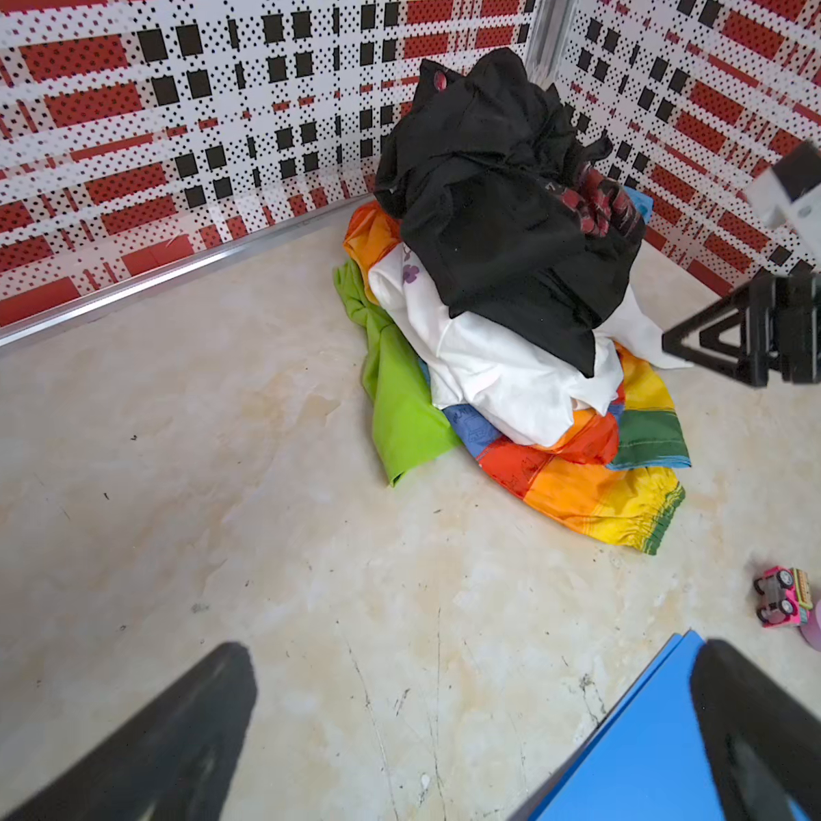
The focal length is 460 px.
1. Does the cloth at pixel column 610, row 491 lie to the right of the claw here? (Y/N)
Y
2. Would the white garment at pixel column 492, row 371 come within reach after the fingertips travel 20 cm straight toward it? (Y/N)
N
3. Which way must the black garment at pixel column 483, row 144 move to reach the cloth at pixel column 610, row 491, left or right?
right
